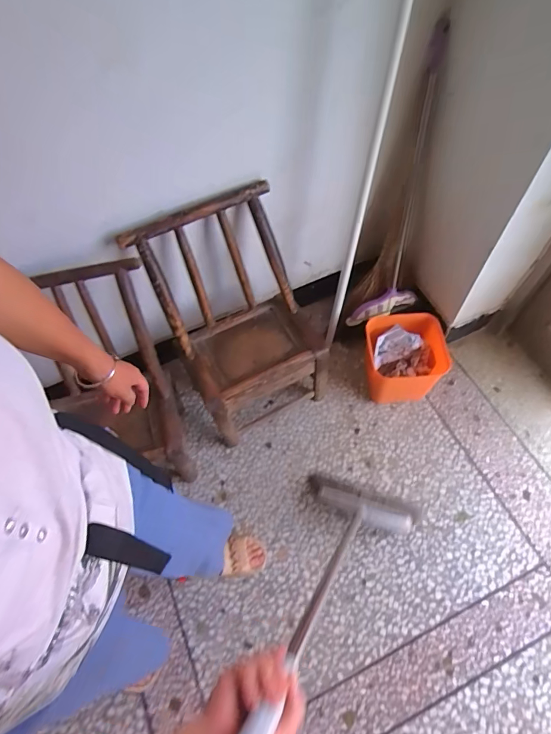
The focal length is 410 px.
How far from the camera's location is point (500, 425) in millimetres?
1352

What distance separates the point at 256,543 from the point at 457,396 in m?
0.813

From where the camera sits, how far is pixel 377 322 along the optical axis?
4.370 feet

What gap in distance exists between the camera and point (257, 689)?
0.399 m

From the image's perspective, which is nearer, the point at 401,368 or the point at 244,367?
the point at 244,367

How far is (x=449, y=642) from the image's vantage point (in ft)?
3.534

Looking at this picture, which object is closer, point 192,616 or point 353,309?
point 192,616

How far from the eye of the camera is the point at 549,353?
1.348 m

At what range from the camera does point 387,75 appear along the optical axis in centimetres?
96.6

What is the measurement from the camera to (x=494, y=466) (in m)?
1.280

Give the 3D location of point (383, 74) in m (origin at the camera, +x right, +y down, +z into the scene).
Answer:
(0.252, -0.687, 0.968)

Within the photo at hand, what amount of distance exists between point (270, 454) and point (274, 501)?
0.152 metres

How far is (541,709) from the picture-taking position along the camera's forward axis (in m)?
1.003

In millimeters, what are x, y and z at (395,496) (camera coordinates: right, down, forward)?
(365, 394, 1256)

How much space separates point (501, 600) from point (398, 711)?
390mm

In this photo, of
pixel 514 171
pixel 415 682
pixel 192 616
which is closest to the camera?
pixel 415 682

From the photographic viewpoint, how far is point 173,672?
1087 mm

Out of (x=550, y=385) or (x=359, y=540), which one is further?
(x=550, y=385)

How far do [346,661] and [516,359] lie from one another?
1.088 m

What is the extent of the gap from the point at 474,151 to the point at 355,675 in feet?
5.078

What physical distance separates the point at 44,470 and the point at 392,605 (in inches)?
43.80

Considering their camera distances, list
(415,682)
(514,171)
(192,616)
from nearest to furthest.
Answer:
(415,682), (192,616), (514,171)

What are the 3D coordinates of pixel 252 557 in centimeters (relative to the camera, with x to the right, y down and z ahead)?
(-6.5, 54.4, 117.6)
